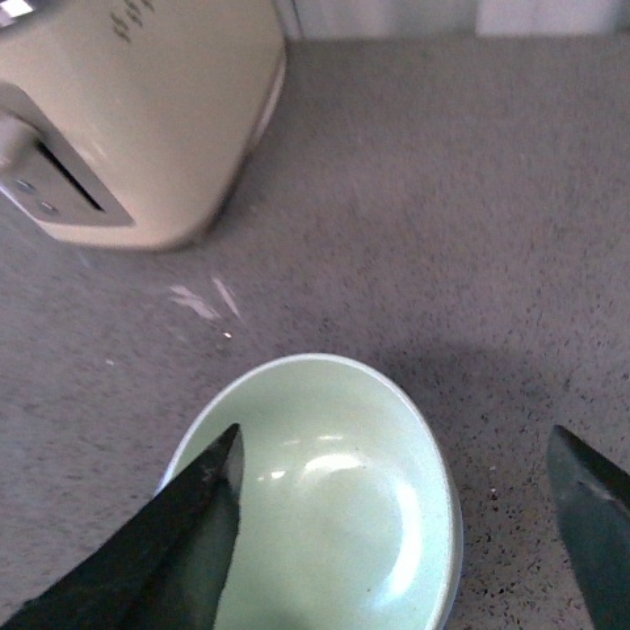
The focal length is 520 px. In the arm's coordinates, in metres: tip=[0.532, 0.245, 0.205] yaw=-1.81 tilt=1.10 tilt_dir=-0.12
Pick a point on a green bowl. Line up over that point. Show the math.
Green bowl: at (349, 544)
Where the gripper would land: (437, 553)
Error right in the image ≈ -0.041 m
Error up in the image ≈ 0.007 m
Image right, in the arm's axes = (cos(yaw), sin(yaw)) = (cos(-1.81), sin(-1.81)) = (-0.237, -0.972)
Image up, in the arm's axes = (-sin(yaw), cos(yaw)) = (0.972, -0.237)
Move = error right × image right + error up × image up = -0.041 × (-0.237, -0.972) + 0.007 × (0.972, -0.237) = (0.017, 0.038) m
Goal = tip + move = (0.532, 0.245) + (0.017, 0.038) = (0.549, 0.283) m
Length of the move = √(0.017² + 0.038²) = 0.042 m
Already lined up (within 0.02 m)? 0.042 ≥ 0.02, so no
